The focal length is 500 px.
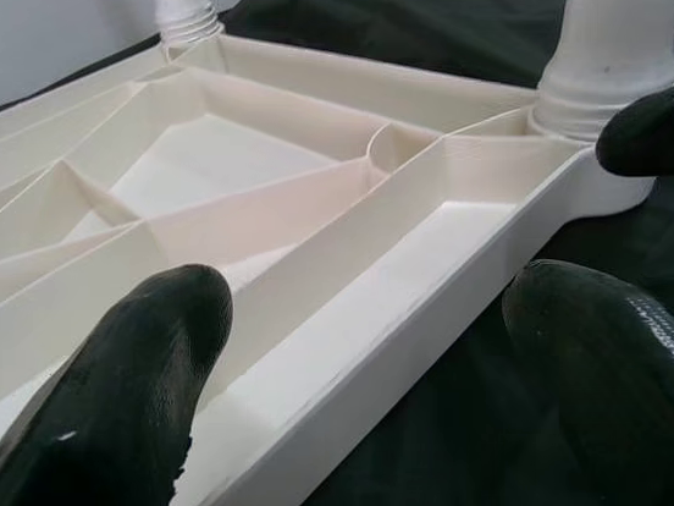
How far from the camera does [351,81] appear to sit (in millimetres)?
299

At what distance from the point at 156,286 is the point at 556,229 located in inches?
6.57

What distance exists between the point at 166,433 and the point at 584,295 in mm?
65

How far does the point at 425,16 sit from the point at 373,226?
9.67 inches

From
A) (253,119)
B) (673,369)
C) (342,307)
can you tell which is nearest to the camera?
(673,369)

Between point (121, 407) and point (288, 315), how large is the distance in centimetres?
12.1

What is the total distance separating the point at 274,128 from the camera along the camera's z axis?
304mm

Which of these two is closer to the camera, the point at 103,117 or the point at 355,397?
the point at 355,397

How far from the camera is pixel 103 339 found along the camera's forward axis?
0.215 ft

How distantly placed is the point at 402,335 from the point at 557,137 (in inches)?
4.44

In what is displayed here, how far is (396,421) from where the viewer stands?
15.6cm

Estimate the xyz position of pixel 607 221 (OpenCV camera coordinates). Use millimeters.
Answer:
(111, -13, 206)

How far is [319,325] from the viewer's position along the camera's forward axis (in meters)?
0.184

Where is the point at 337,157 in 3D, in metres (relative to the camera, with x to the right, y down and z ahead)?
(0.000, -0.052, 0.270)

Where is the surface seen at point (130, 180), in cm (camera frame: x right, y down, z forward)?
(-12.4, -4.3, 29.6)

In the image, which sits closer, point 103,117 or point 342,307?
point 342,307

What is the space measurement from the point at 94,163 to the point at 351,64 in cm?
16.1

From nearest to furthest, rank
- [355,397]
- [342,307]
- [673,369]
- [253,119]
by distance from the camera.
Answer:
[673,369] < [355,397] < [342,307] < [253,119]

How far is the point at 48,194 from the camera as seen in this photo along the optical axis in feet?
0.847

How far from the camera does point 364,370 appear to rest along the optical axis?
0.438 feet

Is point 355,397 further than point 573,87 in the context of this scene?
No

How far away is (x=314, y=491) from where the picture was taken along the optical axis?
0.142m

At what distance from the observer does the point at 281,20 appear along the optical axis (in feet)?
1.384
